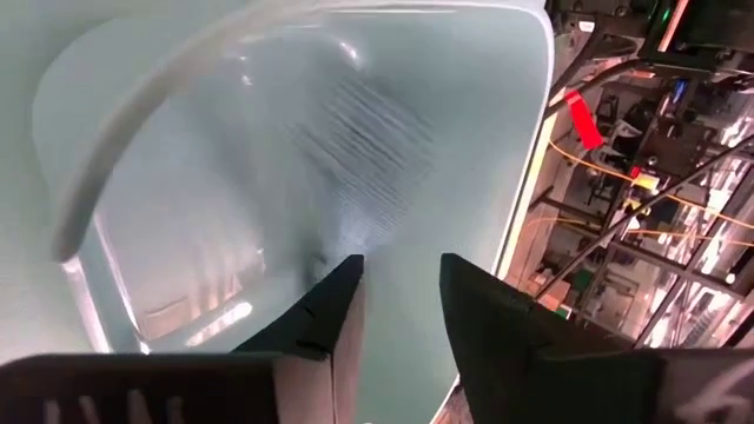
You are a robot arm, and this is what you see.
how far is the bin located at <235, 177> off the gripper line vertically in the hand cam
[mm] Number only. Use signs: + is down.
-19
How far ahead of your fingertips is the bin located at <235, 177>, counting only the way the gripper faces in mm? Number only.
32
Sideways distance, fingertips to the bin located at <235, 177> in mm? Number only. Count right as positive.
-59
